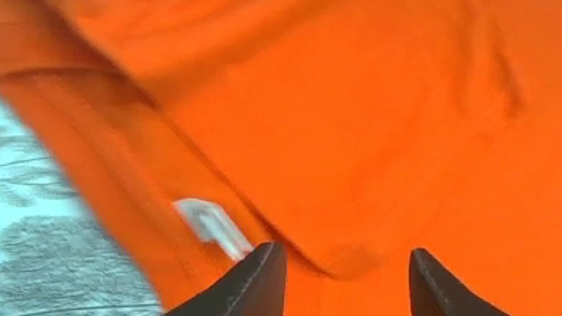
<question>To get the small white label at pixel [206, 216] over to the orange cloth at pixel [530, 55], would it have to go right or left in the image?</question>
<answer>right</answer>
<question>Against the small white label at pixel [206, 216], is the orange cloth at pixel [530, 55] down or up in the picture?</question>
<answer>up</answer>
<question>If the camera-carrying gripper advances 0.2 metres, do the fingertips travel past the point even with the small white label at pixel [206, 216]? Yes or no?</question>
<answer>Yes.</answer>
